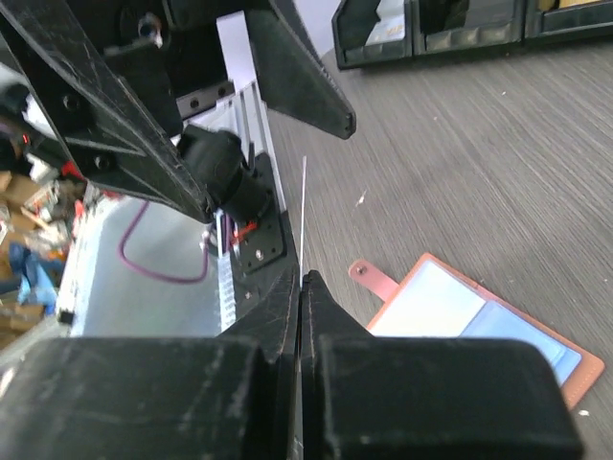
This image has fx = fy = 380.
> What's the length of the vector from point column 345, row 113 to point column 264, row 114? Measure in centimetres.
I'd say 48.5 cm.
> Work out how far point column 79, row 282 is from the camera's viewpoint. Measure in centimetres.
Somewhere near 77.8 cm.
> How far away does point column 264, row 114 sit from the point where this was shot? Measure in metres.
Around 0.642 m.
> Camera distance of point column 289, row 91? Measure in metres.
Estimated at 0.207 m.
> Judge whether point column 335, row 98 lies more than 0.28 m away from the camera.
No
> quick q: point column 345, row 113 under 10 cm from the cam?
No
